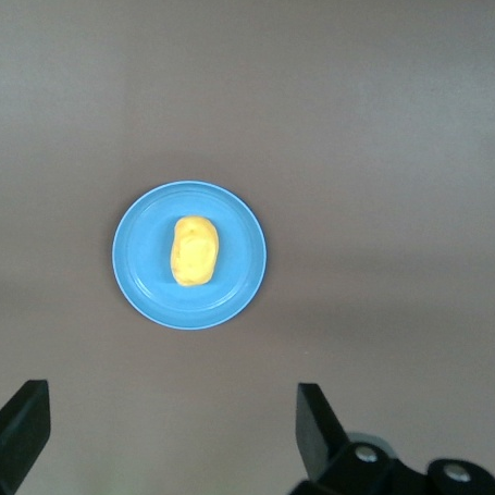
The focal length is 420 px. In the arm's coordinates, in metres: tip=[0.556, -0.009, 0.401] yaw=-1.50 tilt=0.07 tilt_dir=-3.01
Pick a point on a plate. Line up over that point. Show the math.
Plate: pixel (143, 242)
Spot straight below the gripper: (192, 235)
Error right in the picture ≈ -0.066 m
Error up in the picture ≈ -0.014 m
Picture right, in the arm's axes = (cos(yaw), sin(yaw)) = (cos(-1.50), sin(-1.50)) = (0.071, -0.997)
Picture up, in the arm's axes = (-sin(yaw), cos(yaw)) = (0.997, 0.071)
Move = error right · picture right + error up · picture up = -0.066 · (0.071, -0.997) + (-0.014) · (0.997, 0.071) = (-0.019, 0.065) m
Target = tip + move = (0.556, -0.009) + (-0.019, 0.065) = (0.537, 0.056) m
Distance to move = √((-0.019)² + 0.065²) = 0.068 m
Lined up before moving (within 0.02 m)? 0.068 ≥ 0.02, so no
